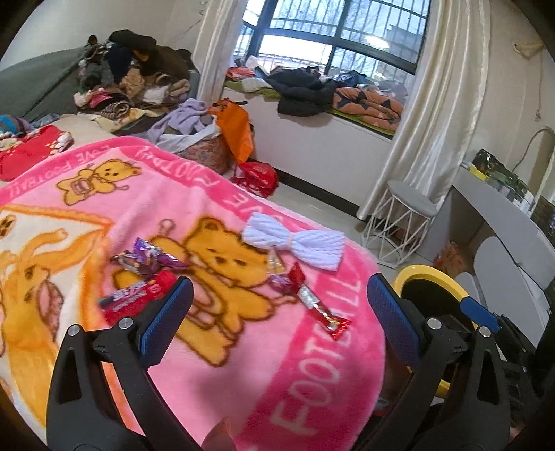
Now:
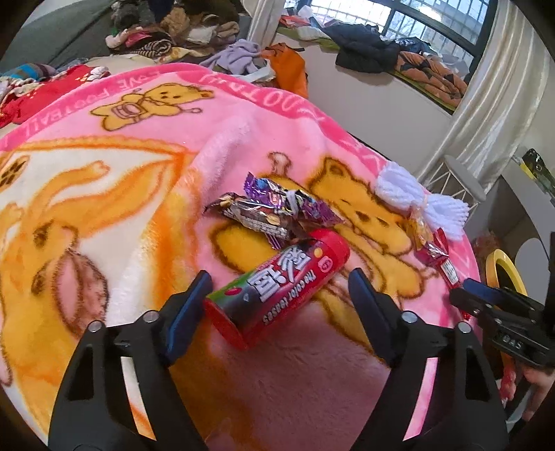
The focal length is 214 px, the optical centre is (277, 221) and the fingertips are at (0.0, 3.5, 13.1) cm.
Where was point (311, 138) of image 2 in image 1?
[194, 203]
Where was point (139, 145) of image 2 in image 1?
[84, 218]
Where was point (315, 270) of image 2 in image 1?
[146, 291]
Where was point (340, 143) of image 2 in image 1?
[221, 203]
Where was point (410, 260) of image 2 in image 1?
[263, 290]
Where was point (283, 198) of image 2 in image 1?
[150, 253]
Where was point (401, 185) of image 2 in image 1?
[265, 230]
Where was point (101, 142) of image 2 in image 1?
[62, 214]
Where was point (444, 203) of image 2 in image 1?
[313, 237]
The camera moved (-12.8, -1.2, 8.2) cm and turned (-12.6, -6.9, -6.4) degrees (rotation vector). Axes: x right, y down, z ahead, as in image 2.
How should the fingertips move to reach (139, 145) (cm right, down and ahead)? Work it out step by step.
In image 1: (84, 218)
Lens distortion: too large to triangulate
Depth by eye: about 18.9 cm
Right of the camera: about -15.2 cm
Down from the camera: about -8.3 cm
From the fingertips = (right, down, depth) - fingertips = (-15.2, -8.3, 18.9) - (0.0, 3.5, 13.1) = (-15.2, -11.8, 5.8) cm
Between the fingers? no
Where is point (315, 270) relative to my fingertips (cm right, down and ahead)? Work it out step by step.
In image 1: (146, 291)
Lens distortion: too large to triangulate
Depth by eye: about 11.1 cm
Right of the camera = (x - centre x) * depth / focal length = (315 - 277) * 11.1 / 214 = 2.0 cm
Down from the camera = (y - centre y) * depth / focal length = (270 - 221) * 11.1 / 214 = 2.5 cm
From the fingertips = (right, down, depth) - fingertips = (2.0, 2.5, 11.1) - (0.0, 3.5, 13.1) = (2.0, -1.0, -2.0) cm
Between the fingers? maybe
